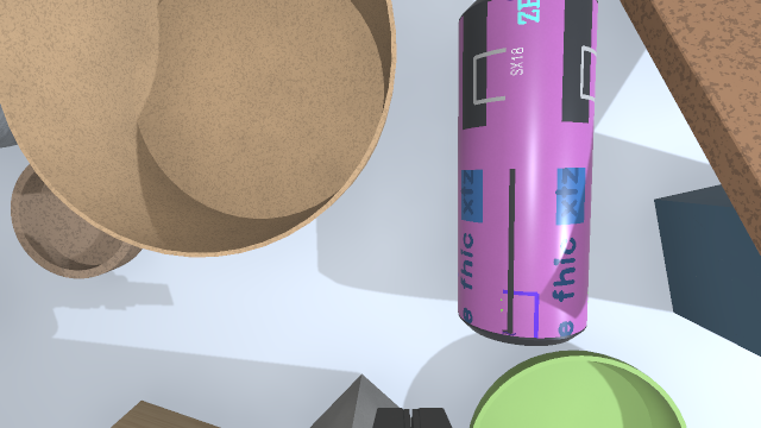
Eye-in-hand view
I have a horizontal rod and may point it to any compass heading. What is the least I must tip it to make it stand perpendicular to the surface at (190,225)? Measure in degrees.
4 deg
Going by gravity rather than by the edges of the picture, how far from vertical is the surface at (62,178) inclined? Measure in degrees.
2 deg
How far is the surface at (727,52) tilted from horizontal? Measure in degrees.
26 deg
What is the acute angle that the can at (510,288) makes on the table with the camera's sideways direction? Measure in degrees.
89 deg
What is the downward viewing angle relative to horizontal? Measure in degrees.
84 deg
